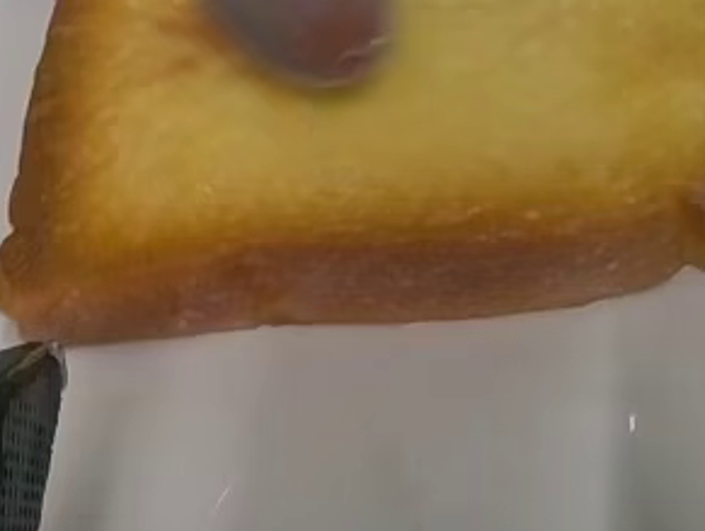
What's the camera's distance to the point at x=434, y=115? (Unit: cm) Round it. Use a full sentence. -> In this image, the depth of the point at x=434, y=115 is roughly 14 cm.
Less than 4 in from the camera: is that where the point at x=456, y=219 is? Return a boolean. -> false
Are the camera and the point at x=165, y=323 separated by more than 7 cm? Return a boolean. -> true
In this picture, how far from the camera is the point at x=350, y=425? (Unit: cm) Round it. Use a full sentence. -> Measured from the camera, the point at x=350, y=425 is 14 cm away.
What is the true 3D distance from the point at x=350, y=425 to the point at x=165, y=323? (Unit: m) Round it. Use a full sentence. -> From the point at x=350, y=425 to the point at x=165, y=323 it is 0.03 m.
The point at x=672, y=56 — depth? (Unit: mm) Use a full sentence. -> Along the camera's viewing axis, the point at x=672, y=56 is 143 mm out.
